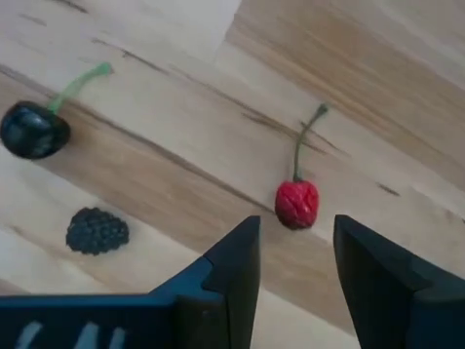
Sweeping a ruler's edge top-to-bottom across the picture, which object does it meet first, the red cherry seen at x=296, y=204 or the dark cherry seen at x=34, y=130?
the dark cherry
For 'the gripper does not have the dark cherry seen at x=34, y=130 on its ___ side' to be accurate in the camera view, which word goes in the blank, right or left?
right
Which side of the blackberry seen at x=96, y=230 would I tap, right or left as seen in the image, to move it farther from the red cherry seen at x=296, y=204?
right
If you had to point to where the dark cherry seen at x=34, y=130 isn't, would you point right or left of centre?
right
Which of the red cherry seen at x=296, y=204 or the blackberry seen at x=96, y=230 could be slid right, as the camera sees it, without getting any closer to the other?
the red cherry
